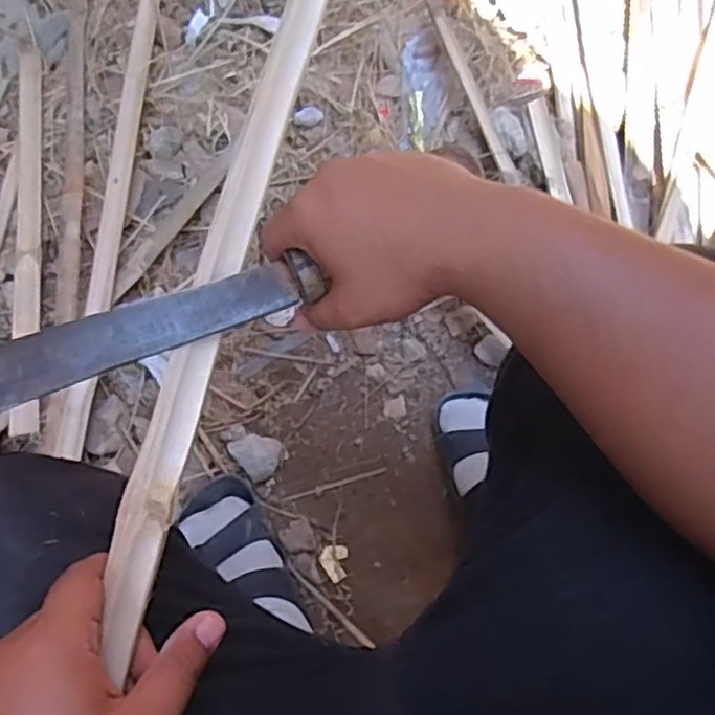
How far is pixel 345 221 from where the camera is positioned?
13.67 inches

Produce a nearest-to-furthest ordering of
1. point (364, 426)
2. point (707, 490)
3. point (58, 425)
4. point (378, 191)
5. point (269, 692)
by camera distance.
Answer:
point (707, 490) → point (378, 191) → point (269, 692) → point (58, 425) → point (364, 426)

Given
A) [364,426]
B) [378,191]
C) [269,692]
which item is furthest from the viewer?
[364,426]

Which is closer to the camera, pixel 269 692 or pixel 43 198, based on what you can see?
pixel 269 692

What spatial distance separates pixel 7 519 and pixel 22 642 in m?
0.09

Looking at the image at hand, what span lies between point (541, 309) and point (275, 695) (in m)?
0.25

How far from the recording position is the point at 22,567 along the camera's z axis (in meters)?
0.37

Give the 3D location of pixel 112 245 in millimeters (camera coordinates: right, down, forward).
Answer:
(-284, -130, 810)

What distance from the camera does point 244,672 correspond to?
385 millimetres

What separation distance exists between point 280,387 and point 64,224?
318mm

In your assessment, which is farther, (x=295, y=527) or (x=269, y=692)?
(x=295, y=527)

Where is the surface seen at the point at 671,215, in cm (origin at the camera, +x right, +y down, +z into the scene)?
(35.1, -16.0, 82.2)

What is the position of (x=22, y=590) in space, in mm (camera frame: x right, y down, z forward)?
(-175, 122, 365)

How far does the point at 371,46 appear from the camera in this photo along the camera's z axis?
917 millimetres

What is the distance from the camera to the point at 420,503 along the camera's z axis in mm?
784

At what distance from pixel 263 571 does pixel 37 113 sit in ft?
2.14

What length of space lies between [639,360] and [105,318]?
268 millimetres

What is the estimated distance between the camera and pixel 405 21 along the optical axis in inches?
36.48

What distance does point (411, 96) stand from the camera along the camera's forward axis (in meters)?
0.89

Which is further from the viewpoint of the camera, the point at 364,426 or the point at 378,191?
the point at 364,426

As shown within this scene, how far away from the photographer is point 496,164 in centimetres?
84.3

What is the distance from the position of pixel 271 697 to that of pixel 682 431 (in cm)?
24.8

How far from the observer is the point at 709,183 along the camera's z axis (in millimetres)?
828
